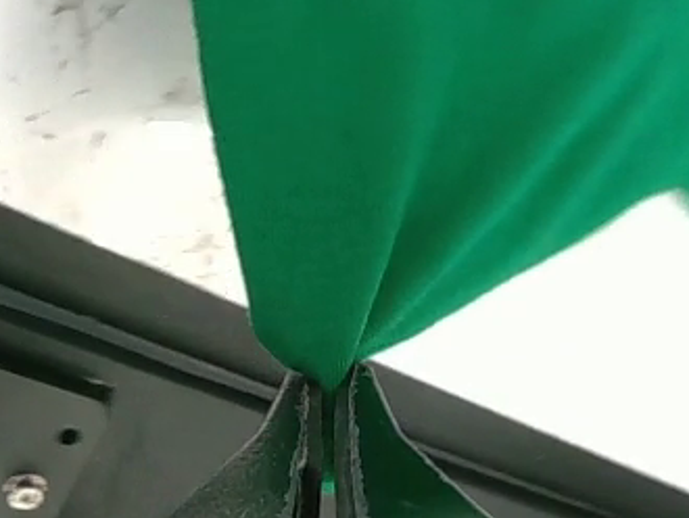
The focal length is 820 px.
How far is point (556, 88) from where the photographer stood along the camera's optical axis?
0.866ft

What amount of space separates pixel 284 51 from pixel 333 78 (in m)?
0.02

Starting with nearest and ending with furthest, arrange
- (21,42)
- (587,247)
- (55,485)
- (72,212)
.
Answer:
(21,42)
(72,212)
(55,485)
(587,247)

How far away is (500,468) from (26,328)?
20.4 cm

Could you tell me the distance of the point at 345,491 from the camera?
0.292 ft

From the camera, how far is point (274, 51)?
0.745 ft

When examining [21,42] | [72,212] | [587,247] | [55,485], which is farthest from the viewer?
[587,247]

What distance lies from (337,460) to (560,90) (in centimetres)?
19.6

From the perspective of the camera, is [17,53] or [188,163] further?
[188,163]

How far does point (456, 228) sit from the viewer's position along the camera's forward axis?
25.9 centimetres

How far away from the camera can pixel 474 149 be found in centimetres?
25.8

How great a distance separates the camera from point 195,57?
0.22 m

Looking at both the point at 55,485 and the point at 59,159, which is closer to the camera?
the point at 59,159

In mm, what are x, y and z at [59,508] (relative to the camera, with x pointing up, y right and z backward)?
(-78, -90, -253)

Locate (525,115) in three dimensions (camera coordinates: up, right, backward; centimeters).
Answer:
(4.5, 5.7, -26.3)

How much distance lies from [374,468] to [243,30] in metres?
0.16

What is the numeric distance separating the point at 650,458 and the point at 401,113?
0.760ft

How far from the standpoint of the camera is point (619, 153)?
0.949ft

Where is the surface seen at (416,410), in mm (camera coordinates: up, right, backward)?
(-58, 27, -311)

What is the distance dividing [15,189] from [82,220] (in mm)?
20

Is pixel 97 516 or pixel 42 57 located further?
pixel 97 516

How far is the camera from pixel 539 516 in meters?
0.36

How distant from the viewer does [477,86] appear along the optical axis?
10.04 inches
